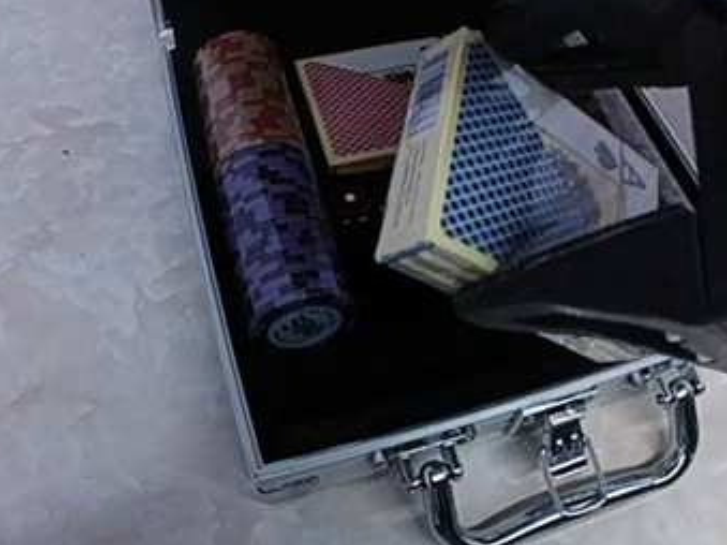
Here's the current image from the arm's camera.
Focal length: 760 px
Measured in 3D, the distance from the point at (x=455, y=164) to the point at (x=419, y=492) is 12.7 centimetres.
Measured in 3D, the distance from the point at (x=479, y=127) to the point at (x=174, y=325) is 15.4 centimetres.
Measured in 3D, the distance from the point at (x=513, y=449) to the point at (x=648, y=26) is 18.5 centimetres.
